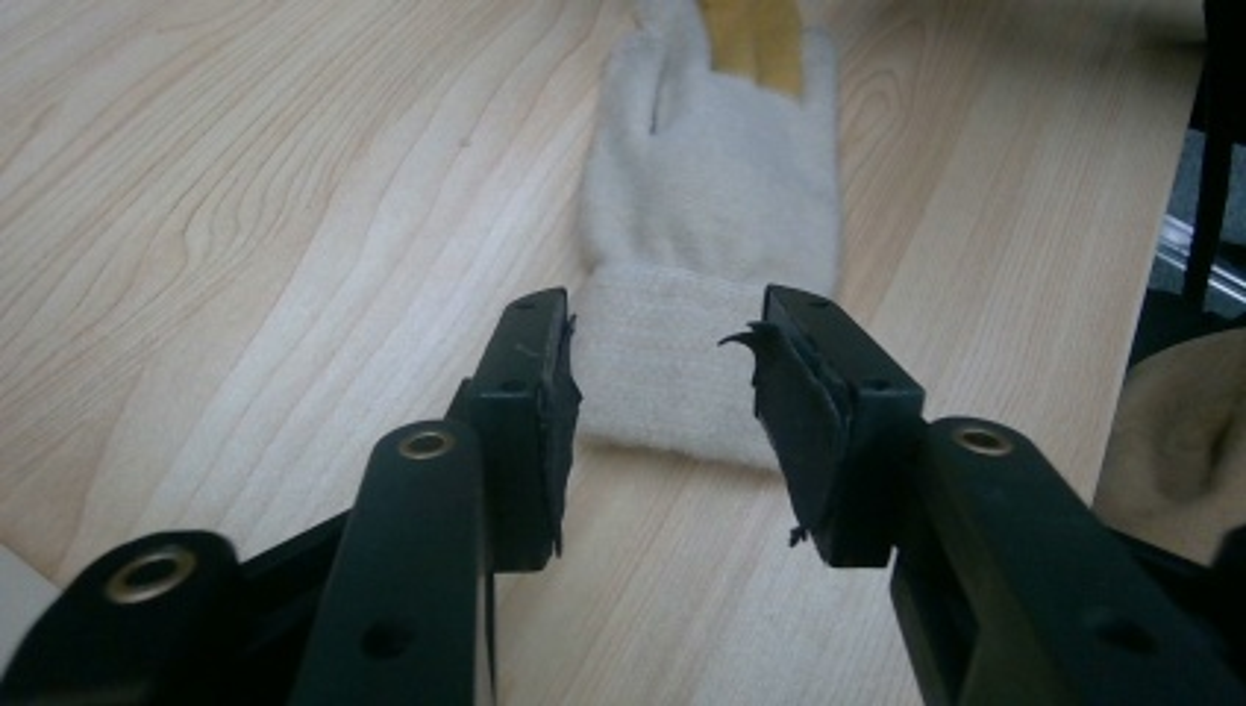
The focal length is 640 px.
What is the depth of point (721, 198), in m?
0.192
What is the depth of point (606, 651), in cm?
16.1
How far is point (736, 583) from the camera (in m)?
0.171
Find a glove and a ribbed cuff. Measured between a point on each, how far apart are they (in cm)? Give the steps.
Glove: at (706, 195), depth ≈ 19.1 cm
Ribbed cuff: at (662, 380), depth ≈ 17.5 cm
Difference across the image ≈ 5.7 cm
Depth difference = 19.1 - 17.5 = 1.6 cm
Total distance = √(difference across the image² + depth difference²) = √(5.7² + 1.6²) = 5.9 cm
